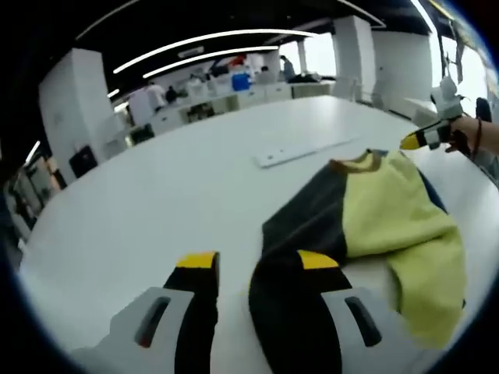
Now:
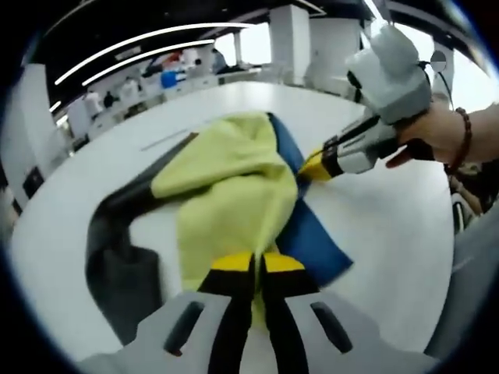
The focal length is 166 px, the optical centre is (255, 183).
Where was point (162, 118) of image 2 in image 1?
[264, 128]
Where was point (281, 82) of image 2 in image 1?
[353, 99]
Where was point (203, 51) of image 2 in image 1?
[268, 58]
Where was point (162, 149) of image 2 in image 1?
[298, 176]
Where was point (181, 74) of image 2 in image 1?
[249, 78]
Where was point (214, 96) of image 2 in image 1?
[312, 110]
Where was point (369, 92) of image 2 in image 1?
moved
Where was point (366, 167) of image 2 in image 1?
moved
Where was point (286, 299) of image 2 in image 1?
on the gripper
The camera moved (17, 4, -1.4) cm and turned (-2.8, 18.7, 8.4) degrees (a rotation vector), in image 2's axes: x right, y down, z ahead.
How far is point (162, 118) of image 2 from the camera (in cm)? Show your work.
In image 1: (264, 128)
Lens distortion: too large to triangulate
Depth ≈ 49.1 cm
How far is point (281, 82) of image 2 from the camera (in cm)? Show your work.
In image 1: (353, 99)
Lens distortion: too large to triangulate
Depth ≈ 229.8 cm
